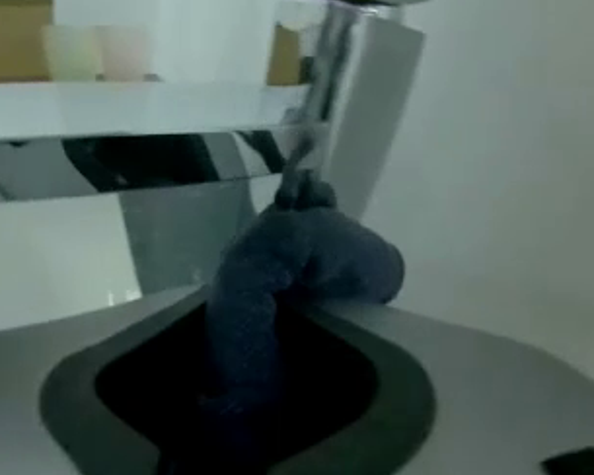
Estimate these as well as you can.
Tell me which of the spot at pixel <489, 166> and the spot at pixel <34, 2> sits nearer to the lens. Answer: The spot at pixel <489, 166>.
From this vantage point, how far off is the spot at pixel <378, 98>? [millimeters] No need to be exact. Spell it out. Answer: Eighty-nine millimetres.
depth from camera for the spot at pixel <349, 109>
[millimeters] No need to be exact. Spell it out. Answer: Eighty-five millimetres.
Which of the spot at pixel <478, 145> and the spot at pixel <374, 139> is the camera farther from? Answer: The spot at pixel <478, 145>.
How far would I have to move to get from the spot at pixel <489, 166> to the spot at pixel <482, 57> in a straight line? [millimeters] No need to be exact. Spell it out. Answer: Fifty millimetres.
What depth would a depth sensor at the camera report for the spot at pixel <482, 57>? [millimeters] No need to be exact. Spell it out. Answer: One hundred eleven millimetres.
